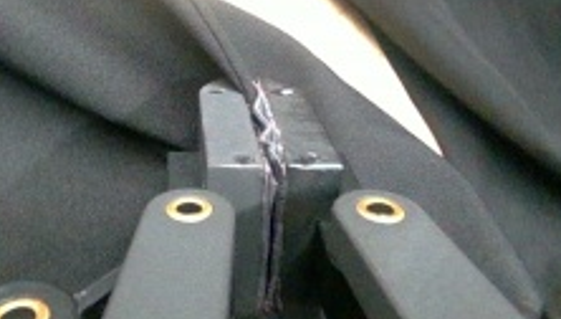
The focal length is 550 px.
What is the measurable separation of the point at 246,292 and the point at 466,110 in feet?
0.39

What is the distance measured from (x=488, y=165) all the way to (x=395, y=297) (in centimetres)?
13.0

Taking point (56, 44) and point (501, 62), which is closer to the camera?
point (56, 44)

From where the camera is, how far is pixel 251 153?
0.09 m

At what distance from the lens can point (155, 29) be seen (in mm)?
133

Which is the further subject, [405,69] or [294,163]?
[405,69]

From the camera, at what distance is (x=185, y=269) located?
62mm

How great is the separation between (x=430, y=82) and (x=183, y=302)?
140mm

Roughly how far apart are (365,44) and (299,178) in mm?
101

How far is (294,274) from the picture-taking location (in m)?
0.09

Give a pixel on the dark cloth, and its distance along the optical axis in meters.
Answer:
(39, 67), 0.114 meters

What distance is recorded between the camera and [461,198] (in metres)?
0.13

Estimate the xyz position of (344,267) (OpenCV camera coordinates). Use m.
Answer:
(0.008, 0.013, 0.072)

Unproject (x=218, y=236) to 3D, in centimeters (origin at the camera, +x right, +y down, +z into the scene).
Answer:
(-0.8, 0.9, 6.8)

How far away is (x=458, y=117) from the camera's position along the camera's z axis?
180 mm

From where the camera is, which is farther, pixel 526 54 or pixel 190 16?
pixel 526 54

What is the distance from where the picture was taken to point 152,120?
4.91 inches

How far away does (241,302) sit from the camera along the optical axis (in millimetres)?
86
